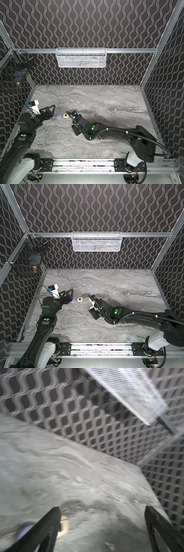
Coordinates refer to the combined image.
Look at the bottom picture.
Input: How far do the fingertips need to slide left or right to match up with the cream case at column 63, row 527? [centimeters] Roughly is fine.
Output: 10 to the left
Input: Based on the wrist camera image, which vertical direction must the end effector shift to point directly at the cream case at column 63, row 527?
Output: down
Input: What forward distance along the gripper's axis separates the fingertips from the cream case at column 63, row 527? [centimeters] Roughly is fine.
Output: 10
